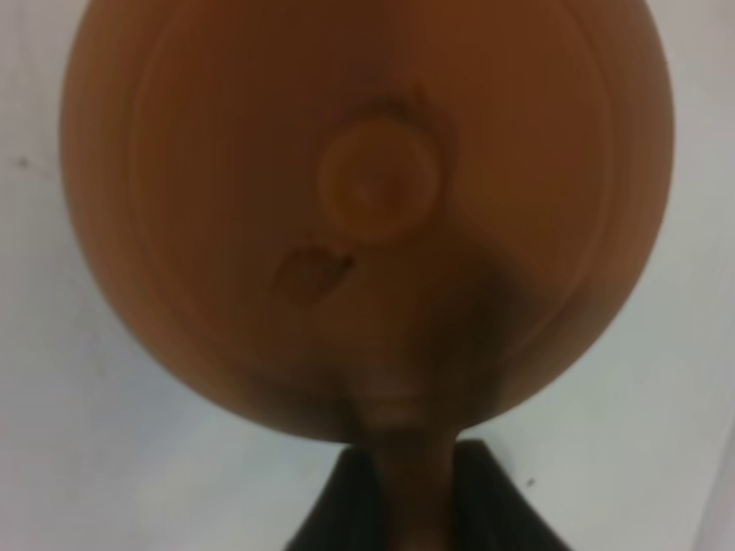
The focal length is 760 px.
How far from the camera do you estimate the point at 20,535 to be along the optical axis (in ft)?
0.709

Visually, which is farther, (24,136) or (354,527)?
(24,136)

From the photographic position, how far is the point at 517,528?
88 mm

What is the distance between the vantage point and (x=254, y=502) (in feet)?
0.874

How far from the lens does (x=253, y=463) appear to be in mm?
258

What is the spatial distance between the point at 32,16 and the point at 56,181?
3.7cm

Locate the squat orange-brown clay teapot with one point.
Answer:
(368, 195)

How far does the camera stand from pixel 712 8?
260mm

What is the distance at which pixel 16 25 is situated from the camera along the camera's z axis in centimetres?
16.0

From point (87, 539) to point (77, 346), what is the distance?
0.067 m

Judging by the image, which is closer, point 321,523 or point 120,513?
point 321,523

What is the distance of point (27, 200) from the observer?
0.580 ft

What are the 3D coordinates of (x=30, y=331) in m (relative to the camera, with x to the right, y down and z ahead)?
(-0.083, 0.014, 0.192)

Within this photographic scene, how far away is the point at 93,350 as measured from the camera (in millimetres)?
204

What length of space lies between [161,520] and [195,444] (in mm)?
28

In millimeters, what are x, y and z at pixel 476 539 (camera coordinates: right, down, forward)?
(13, 31, 89)

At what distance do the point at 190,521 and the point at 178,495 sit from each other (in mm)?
14

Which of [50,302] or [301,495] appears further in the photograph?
[301,495]
